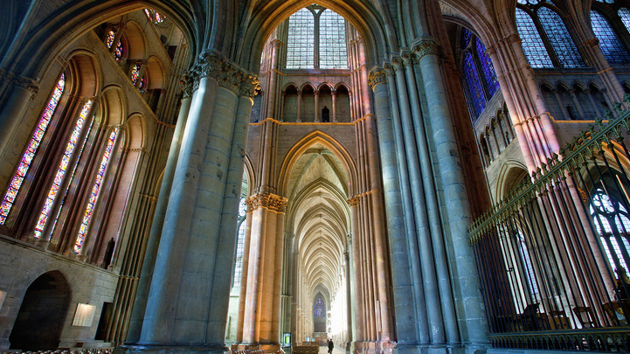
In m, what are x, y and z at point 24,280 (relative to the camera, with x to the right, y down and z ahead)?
(-9.02, 3.20, 10.94)

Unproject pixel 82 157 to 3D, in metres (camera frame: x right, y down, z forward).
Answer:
(-9.25, -0.76, 14.06)

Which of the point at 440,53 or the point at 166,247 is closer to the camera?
the point at 166,247

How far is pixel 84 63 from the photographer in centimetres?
1376

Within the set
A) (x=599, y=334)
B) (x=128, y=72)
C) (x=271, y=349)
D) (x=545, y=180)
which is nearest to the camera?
(x=599, y=334)

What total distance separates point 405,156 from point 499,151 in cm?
1442

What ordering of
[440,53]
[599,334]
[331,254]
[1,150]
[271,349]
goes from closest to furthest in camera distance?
[599,334], [440,53], [1,150], [271,349], [331,254]

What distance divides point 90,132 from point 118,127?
1252mm

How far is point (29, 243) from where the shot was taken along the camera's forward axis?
37.1ft

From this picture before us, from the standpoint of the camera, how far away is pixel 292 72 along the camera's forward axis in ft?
66.6

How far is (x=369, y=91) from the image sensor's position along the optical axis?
17385mm

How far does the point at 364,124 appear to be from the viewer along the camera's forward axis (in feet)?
55.8

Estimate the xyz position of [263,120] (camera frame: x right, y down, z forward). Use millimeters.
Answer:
(-2654, -2935, 18067)

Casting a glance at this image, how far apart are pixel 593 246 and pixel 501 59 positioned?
27.7ft

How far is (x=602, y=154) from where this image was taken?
99.1 inches

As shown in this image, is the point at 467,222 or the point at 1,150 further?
the point at 1,150

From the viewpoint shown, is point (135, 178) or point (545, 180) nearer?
point (545, 180)

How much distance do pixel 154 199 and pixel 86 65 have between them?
6582mm

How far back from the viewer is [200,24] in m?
9.49

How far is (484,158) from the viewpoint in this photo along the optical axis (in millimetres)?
21071

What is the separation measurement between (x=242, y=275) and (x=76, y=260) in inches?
246

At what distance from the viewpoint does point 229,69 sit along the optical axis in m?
8.30

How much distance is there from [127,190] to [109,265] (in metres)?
3.40
